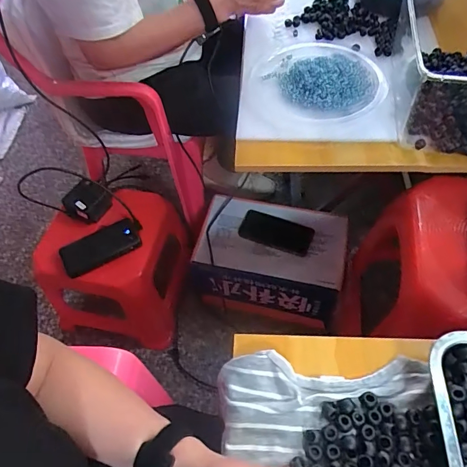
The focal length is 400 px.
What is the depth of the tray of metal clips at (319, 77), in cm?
71.9
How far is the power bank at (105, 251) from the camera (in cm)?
82.4
